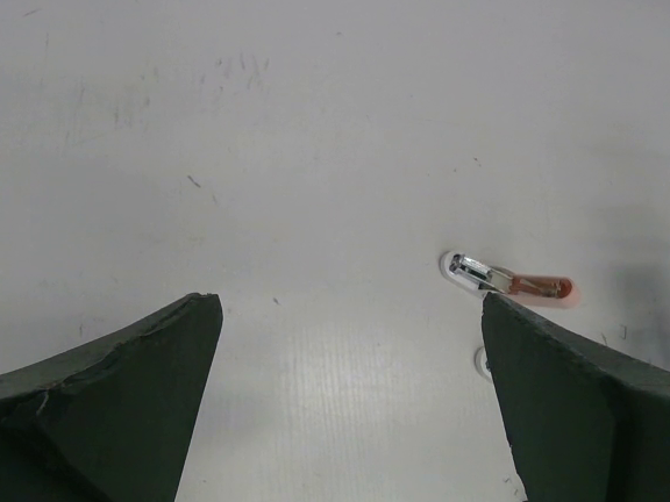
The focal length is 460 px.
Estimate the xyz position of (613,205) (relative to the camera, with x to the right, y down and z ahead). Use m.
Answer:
(0.298, -0.049, 0.475)

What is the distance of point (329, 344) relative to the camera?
0.355 meters

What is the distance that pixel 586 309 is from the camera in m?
0.434

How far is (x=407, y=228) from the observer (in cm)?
39.7

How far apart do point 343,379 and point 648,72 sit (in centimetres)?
53.0

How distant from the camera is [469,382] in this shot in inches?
15.01

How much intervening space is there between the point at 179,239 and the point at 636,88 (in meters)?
0.545

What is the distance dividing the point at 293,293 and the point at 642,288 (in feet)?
1.201

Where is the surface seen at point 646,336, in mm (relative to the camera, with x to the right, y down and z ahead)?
(314, 86, 448)

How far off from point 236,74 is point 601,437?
37.9 centimetres

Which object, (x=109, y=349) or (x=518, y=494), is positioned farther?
(x=518, y=494)

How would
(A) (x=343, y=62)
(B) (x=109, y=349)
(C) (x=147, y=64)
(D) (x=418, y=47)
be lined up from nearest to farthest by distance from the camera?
1. (B) (x=109, y=349)
2. (C) (x=147, y=64)
3. (A) (x=343, y=62)
4. (D) (x=418, y=47)

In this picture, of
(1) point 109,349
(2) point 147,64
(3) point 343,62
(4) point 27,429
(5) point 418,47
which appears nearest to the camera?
(4) point 27,429

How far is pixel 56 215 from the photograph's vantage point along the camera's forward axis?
0.321m

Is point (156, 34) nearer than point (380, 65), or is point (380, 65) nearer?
point (156, 34)

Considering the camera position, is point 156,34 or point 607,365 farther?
point 156,34

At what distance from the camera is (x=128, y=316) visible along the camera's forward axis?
32.0cm

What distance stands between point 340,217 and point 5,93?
10.28 inches

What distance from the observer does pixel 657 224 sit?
488mm

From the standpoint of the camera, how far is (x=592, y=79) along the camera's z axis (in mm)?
510

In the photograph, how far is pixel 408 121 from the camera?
0.423 m

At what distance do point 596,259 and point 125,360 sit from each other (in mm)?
472

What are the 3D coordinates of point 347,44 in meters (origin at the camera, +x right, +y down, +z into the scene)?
(0.012, -0.193, 0.423)
